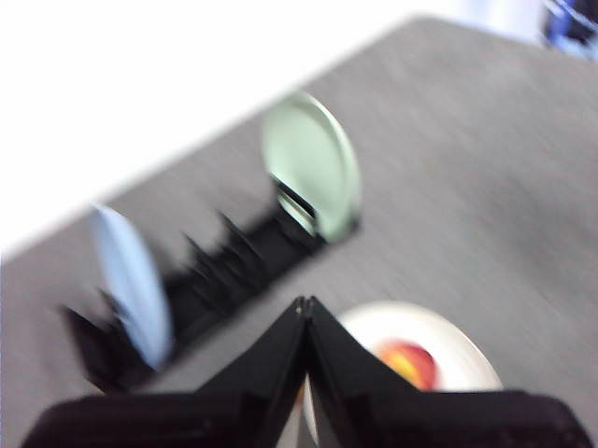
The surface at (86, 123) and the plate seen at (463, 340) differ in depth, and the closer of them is the plate seen at (463, 340).
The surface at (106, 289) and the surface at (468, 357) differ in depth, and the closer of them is the surface at (468, 357).
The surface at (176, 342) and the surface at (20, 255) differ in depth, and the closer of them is the surface at (176, 342).
